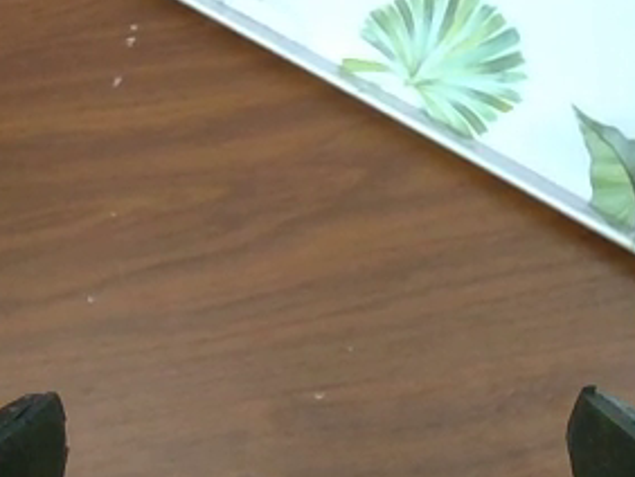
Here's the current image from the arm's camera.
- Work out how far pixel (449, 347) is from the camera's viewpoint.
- 32.6 cm
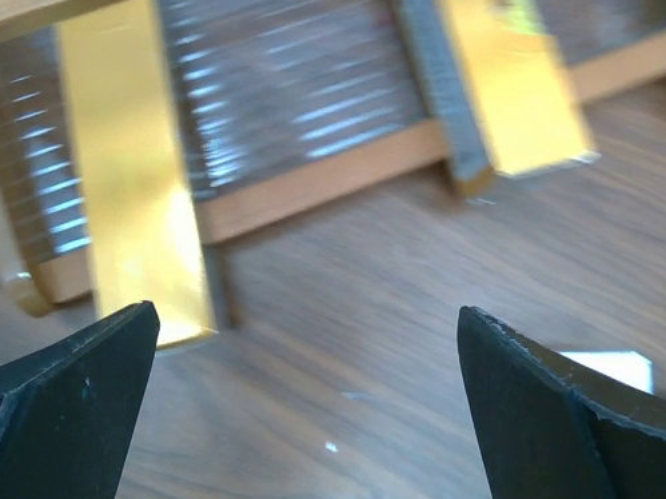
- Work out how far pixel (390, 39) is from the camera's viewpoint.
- 27.2 cm
